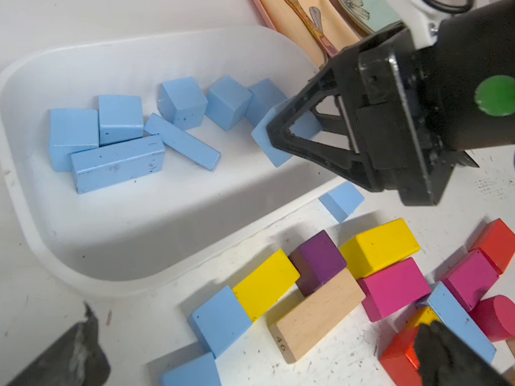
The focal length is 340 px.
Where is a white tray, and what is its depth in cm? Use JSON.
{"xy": [118, 238], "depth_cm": 23.1}
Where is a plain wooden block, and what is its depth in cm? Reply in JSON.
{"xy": [302, 328], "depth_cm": 22.6}
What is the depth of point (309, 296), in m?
0.241
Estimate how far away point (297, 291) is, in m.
0.255
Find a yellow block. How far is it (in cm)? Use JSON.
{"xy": [262, 288], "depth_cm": 23.5}
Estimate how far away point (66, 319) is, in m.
0.198
